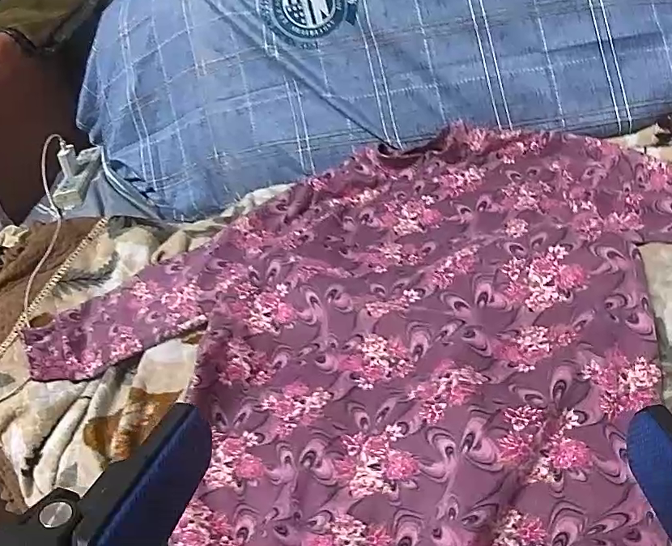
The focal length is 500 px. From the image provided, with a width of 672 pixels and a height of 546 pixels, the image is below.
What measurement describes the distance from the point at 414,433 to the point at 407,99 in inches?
17.76

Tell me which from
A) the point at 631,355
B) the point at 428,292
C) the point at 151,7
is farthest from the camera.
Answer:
the point at 151,7

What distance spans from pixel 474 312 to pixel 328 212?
272 mm

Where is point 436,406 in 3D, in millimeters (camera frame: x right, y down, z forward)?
(70, 95, 341)

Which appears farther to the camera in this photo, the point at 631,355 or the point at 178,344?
the point at 178,344

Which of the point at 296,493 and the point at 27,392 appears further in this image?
the point at 27,392

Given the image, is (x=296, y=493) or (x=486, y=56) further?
(x=486, y=56)

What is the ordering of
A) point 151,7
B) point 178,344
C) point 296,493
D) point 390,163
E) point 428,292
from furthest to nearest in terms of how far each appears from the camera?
point 151,7
point 390,163
point 178,344
point 428,292
point 296,493

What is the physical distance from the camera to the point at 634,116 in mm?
503

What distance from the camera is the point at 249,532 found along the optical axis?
0.36m

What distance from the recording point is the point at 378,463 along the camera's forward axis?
13.62 inches

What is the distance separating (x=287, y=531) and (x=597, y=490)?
0.745 ft

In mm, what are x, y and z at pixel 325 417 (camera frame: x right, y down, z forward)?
(-10, 119, 399)

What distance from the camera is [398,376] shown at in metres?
0.40

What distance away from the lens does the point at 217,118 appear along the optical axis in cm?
74.8

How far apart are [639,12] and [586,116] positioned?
0.16m

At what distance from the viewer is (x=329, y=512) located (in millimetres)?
343

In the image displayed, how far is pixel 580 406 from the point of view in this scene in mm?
305

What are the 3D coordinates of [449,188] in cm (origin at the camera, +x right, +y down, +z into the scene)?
(13.7, -10.3, 59.0)

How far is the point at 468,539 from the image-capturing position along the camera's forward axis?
26.4 centimetres

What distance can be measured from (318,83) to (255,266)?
0.29 metres

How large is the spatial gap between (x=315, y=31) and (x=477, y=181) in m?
0.32

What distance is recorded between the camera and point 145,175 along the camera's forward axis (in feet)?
2.69
